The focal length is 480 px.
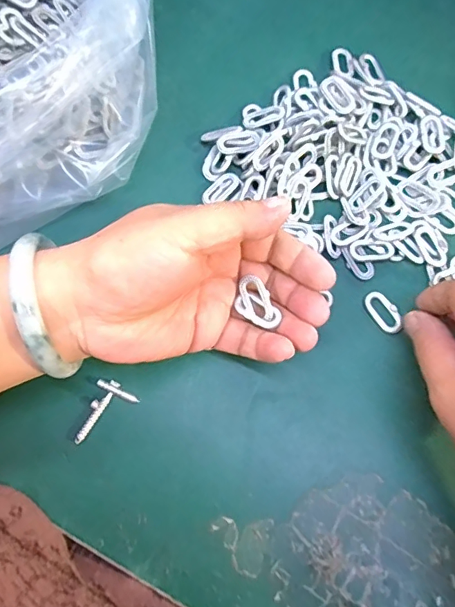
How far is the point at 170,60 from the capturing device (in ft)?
1.063

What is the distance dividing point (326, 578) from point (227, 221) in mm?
187

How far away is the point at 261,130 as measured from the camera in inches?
11.89

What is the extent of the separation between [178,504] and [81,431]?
0.212ft

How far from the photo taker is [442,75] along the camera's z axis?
12.89 inches

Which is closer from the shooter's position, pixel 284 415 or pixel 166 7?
pixel 284 415

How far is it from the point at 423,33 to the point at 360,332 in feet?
0.721

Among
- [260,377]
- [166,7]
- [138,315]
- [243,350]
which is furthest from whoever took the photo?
[166,7]

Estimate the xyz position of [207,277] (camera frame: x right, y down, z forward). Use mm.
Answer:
(-10, -13, 242)

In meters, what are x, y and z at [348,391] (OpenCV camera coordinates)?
(0.068, 0.050, 0.271)

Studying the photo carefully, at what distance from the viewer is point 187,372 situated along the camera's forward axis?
272 millimetres

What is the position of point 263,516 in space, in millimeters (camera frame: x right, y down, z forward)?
(19, 112, 253)

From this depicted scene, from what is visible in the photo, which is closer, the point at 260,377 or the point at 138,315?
the point at 138,315

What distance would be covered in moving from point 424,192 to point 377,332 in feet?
0.312

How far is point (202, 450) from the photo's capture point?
26.1 centimetres

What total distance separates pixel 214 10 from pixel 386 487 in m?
0.330

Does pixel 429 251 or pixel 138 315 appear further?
pixel 429 251

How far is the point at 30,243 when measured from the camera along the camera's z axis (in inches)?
8.49

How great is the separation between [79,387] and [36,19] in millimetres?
217

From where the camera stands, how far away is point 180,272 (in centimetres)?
20.2

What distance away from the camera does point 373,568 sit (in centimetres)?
24.7

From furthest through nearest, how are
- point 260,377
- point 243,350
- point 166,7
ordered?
1. point 166,7
2. point 260,377
3. point 243,350

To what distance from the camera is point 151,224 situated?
7.85 inches
